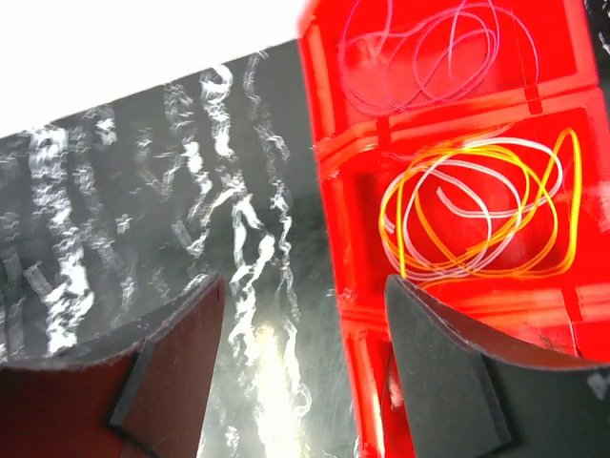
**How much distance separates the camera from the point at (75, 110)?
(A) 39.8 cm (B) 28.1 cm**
(A) 39.8 cm

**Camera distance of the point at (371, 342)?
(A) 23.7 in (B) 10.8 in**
(B) 10.8 in

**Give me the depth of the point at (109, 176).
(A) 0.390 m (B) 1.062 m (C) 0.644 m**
(A) 0.390 m

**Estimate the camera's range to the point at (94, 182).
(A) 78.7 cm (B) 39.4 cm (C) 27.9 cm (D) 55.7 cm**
(B) 39.4 cm

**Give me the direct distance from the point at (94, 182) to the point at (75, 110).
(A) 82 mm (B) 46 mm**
(A) 82 mm

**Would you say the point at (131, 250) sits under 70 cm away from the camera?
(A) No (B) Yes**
(B) Yes

